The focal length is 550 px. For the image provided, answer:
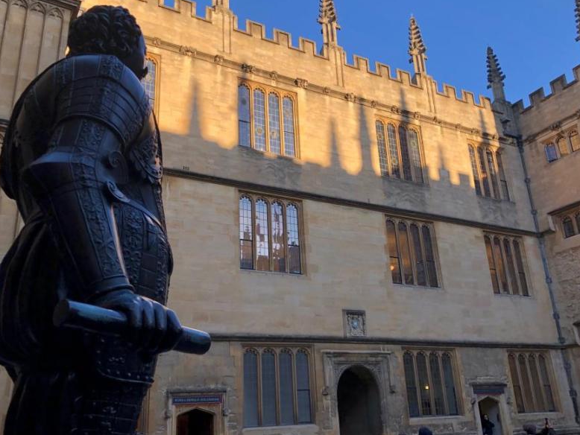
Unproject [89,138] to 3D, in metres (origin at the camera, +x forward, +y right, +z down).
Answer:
(1.98, -0.72, -0.28)

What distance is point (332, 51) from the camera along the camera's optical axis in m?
17.3

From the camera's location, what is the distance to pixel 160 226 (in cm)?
225

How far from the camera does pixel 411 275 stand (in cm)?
1580

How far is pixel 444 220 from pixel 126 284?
52.9ft

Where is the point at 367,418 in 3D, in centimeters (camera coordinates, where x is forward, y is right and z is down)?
(1430, 202, 526)

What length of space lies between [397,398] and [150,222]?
518 inches

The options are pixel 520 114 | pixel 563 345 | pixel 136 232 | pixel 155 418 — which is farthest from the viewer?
pixel 520 114

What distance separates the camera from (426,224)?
54.9 ft

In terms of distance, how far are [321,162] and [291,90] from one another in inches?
93.0

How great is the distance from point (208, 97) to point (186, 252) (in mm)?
4351

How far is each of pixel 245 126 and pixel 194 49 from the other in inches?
95.7

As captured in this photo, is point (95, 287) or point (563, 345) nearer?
point (95, 287)

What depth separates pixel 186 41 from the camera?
578 inches

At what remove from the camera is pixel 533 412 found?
1615cm

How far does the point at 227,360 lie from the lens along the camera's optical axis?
12241 mm

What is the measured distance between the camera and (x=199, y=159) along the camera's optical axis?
13608mm

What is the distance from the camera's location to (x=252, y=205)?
14111 millimetres

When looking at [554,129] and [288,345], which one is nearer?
[288,345]

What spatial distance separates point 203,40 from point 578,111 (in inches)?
508

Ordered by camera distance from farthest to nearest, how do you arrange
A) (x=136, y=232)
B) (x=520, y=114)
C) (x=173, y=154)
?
(x=520, y=114) > (x=173, y=154) > (x=136, y=232)

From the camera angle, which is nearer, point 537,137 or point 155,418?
point 155,418

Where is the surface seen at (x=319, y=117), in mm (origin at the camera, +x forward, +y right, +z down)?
(16102, 866, -2946)
